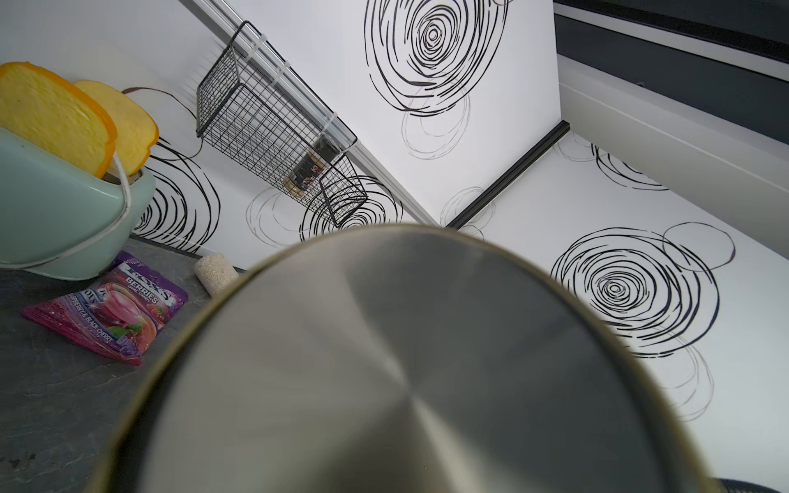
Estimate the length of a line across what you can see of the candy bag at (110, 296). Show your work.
Physical size ≈ 15.4 cm
Edge pixels: (79, 344), (136, 258)
Size in the image = √((136 - 79)² + (344 - 258)²) = 103 px
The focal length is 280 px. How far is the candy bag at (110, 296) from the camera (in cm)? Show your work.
Distance from the camera = focal length · physical size / size in the image = 280 · 15.4 / 103 = 41.9 cm
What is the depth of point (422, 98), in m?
0.65
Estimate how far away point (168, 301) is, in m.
0.48
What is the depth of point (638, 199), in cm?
76.0
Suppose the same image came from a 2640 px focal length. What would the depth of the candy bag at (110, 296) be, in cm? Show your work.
Distance from the camera = focal length · physical size / size in the image = 2640 · 15.4 / 103 = 394.7 cm
